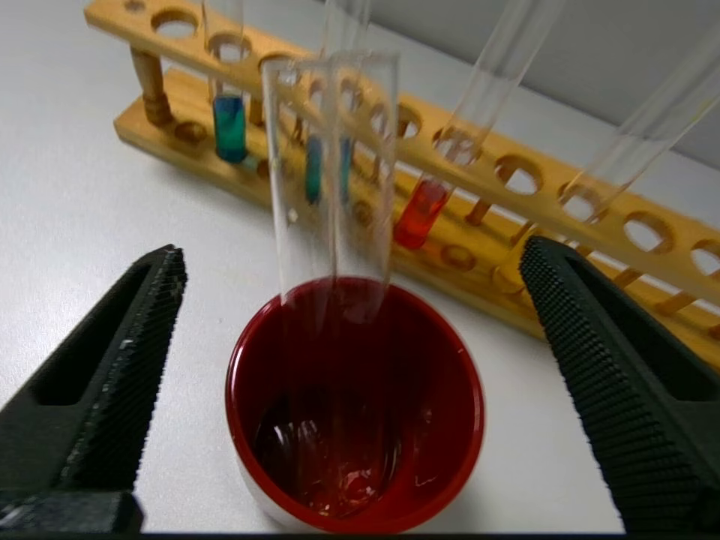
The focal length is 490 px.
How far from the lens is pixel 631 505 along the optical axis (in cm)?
8.7

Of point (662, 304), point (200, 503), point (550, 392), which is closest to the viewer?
point (200, 503)

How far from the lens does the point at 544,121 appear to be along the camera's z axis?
0.386 meters

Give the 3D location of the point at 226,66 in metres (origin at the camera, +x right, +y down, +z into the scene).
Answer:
(-0.062, -0.093, 0.219)

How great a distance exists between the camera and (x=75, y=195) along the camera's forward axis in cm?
26.6

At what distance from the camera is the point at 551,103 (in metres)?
0.401

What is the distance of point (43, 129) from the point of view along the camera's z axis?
28.6 centimetres

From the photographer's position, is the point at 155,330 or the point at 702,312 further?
the point at 702,312

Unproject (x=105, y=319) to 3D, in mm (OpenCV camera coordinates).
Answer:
(-51, 10, 93)

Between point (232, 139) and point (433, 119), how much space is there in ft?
0.374

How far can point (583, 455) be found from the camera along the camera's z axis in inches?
9.93

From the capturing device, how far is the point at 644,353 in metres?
0.098

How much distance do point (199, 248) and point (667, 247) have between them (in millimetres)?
226

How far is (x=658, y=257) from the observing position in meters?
0.212

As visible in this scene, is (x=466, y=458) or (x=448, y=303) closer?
(x=466, y=458)

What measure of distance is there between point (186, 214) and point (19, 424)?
0.218 metres

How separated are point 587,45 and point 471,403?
32.0 cm
